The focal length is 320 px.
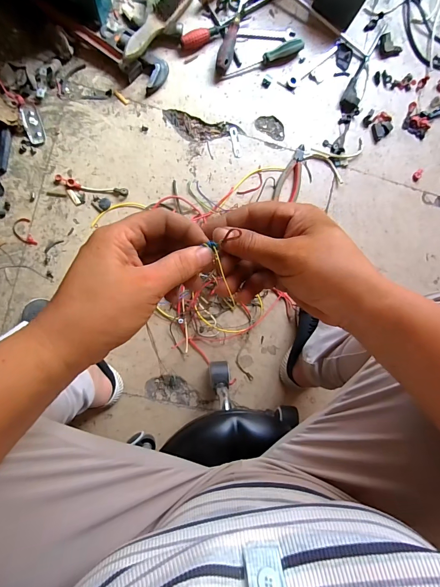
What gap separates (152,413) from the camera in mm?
660

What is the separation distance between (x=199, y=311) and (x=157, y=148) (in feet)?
1.163

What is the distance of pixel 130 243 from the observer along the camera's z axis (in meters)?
0.211

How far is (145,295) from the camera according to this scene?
0.651 feet

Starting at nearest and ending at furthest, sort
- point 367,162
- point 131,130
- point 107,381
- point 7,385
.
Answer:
1. point 7,385
2. point 107,381
3. point 131,130
4. point 367,162

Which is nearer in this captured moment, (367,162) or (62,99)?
(62,99)

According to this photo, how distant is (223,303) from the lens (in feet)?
2.214

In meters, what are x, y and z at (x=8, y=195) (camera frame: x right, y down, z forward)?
(-0.420, -0.194, 0.628)

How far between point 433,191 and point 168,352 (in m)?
0.720

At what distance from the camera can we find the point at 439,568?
16.8cm

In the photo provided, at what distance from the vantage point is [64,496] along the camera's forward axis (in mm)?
272

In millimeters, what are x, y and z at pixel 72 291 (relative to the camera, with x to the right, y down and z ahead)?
(-89, -1, 190)

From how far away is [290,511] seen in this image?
0.226 meters

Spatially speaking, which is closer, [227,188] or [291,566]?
[291,566]

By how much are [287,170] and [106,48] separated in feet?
1.451

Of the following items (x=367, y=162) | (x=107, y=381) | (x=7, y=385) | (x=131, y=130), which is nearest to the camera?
(x=7, y=385)

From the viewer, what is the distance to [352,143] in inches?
28.31

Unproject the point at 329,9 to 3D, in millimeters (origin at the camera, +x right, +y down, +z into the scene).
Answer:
(241, -627, 698)

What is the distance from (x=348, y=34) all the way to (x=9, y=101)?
2.460 feet

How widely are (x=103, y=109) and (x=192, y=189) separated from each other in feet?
0.796

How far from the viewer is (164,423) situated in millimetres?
660

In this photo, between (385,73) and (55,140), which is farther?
(385,73)

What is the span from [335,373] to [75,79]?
0.757 meters
